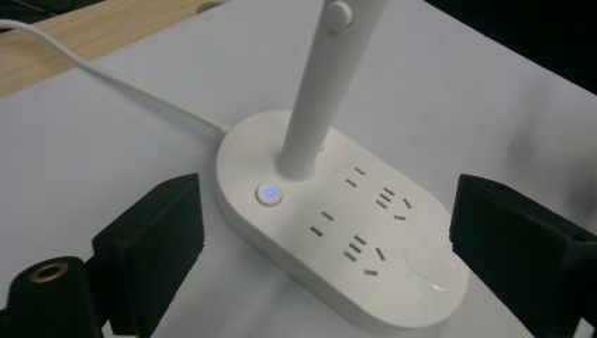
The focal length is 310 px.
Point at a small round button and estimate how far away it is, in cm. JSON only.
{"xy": [268, 193], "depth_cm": 18.5}
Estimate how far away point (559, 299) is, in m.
0.065
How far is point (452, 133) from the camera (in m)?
0.303
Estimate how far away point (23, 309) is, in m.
0.051
